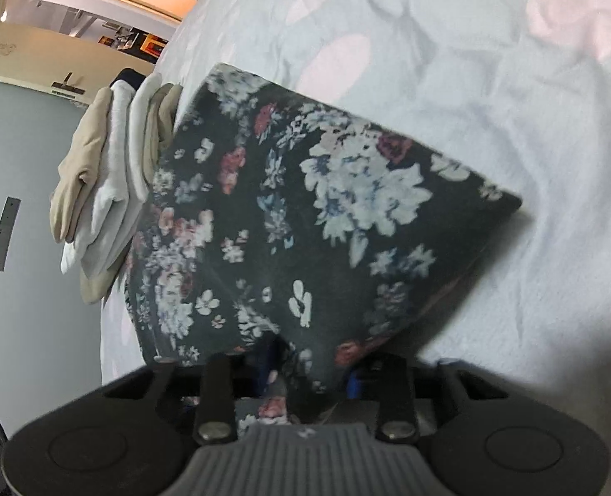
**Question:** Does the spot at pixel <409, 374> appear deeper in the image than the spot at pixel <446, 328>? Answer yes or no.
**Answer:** No.

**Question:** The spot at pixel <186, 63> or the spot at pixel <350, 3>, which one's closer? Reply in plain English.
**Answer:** That's the spot at pixel <350, 3>.

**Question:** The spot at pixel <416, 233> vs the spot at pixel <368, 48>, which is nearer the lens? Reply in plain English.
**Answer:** Looks like the spot at pixel <416, 233>.

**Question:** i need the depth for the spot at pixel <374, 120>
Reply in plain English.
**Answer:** Estimated at 6 inches.

